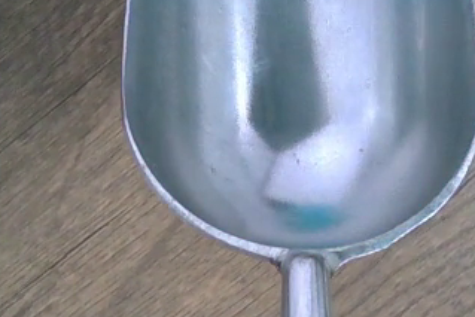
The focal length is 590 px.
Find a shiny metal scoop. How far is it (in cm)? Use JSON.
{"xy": [304, 112], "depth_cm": 9.6}
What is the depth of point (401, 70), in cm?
9.6
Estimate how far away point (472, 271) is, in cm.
21.6
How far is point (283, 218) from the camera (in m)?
0.09
